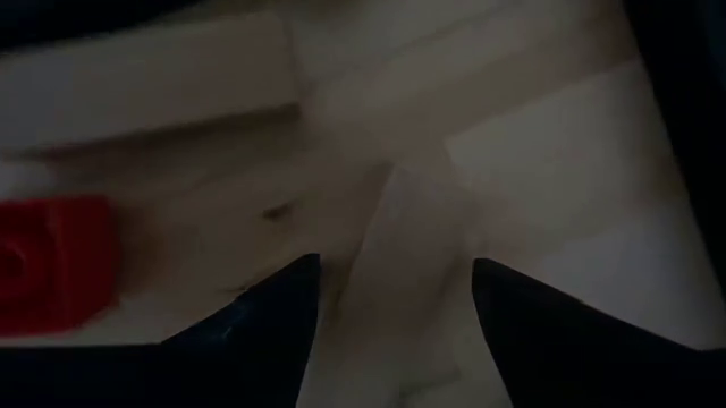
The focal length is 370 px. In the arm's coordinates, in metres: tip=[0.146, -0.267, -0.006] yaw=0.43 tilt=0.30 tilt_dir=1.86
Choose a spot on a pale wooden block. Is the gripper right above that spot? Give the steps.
Pale wooden block: at (414, 243)
Spot straight below the gripper: (399, 263)
Offset right in the picture ≈ 0.004 m
Offset up in the picture ≈ 0.007 m
Picture right, in the arm's axes = (cos(yaw), sin(yaw)) = (cos(0.43), sin(0.43)) = (0.909, 0.417)
Picture up, in the arm's axes = (-sin(yaw), cos(yaw)) = (-0.417, 0.909)
Move = offset right × picture right + offset up × picture up = 0.004 × (0.909, 0.417) + 0.007 × (-0.417, 0.909) = (0.001, 0.008) m
Goal = tip + move = (0.146, -0.267) + (0.001, 0.008) = (0.147, -0.259) m
Length of the move = √(0.001² + 0.008²) = 0.008 m
Lined up (within 0.02 m)? 0.008 < 0.02, so yes
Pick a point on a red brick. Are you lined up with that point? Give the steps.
Red brick: at (51, 263)
Spot straight below the gripper: (399, 263)
Offset right in the picture ≈ -0.085 m
Offset up in the picture ≈ 0.006 m
Picture right, in the arm's axes = (cos(yaw), sin(yaw)) = (cos(0.43), sin(0.43)) = (0.909, 0.417)
Picture up, in the arm's axes = (-sin(yaw), cos(yaw)) = (-0.417, 0.909)
Move = offset right × picture right + offset up × picture up = -0.085 × (0.909, 0.417) + 0.006 × (-0.417, 0.909) = (-0.080, -0.030) m
Goal = tip + move = (0.146, -0.267) + (-0.080, -0.030) = (0.066, -0.297) m
Length of the move = √((-0.080)² + (-0.030)²) = 0.085 m
Lined up (within 0.02 m)? 0.085 ≥ 0.02, so no
